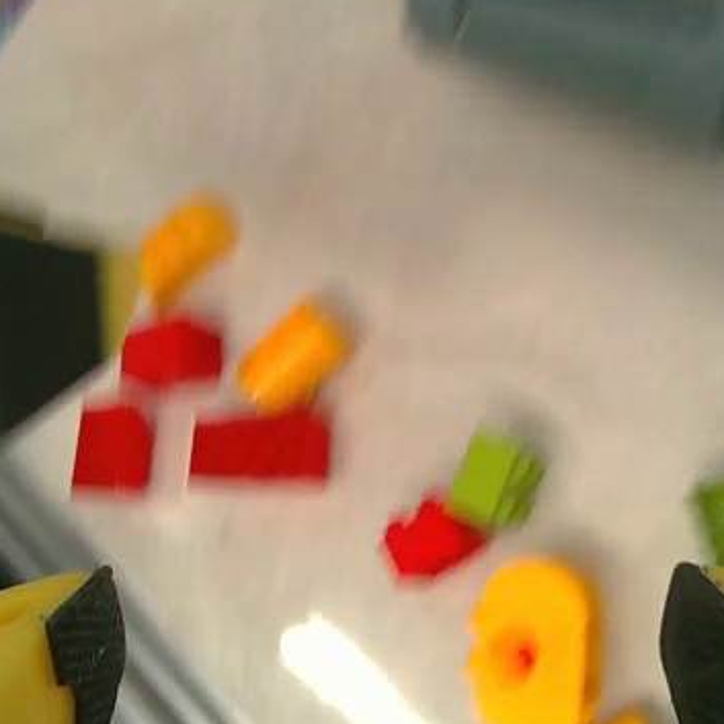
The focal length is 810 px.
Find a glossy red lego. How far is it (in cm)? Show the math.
Position in the image: (286, 448)
Endpoints: (193, 446), (331, 446)
Size in pixels = 331 − 193 = 138 px
True size ≈ 6.6 cm
Depth = focal length × true size / size in pixels = 810 × 6.6 / 138 = 38.7 cm
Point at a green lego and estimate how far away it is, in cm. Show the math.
Position in the image: (499, 474)
Endpoints: (480, 528), (513, 439)
Size in pixels = √((513 − 480)² + (528 − 439)²) = 95 px
True size ≈ 3.5 cm
Depth = focal length × true size / size in pixels = 810 × 3.5 / 95 = 29.8 cm
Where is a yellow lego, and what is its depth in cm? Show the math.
Position in the image: (286, 368)
Endpoints: (253, 401), (336, 322)
Size in pixels = √((336 − 253)² + (401 − 322)²) = 115 px
True size ≈ 5.2 cm
Depth = focal length × true size / size in pixels = 810 × 5.2 / 115 = 36.6 cm
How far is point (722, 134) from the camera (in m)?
0.295
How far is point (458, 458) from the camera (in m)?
0.344
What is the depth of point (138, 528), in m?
0.408
